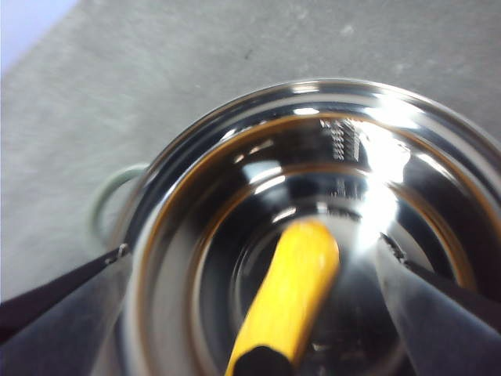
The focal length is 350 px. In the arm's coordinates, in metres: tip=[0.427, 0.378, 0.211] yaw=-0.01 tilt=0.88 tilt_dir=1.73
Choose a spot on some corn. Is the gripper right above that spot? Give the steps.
Corn: pixel (288, 296)
Going straight down, the gripper lands at: (287, 302)
Error right in the picture ≈ 0.001 m
Error up in the picture ≈ 0.004 m
Picture right, in the arm's axes = (cos(yaw), sin(yaw)) = (cos(-0.01), sin(-0.01)) = (1.000, -0.010)
Picture up, in the arm's axes = (-sin(yaw), cos(yaw)) = (0.010, 1.000)
Move = error right · picture right + error up · picture up = 0.001 · (1.000, -0.010) + 0.004 · (0.010, 1.000) = (0.001, 0.004) m
Target = tip + move = (0.427, 0.378) + (0.001, 0.004) = (0.428, 0.382) m
Length of the move = √(0.001² + 0.004²) = 0.004 m
Lined up (within 0.02 m)? 0.004 < 0.02, so yes
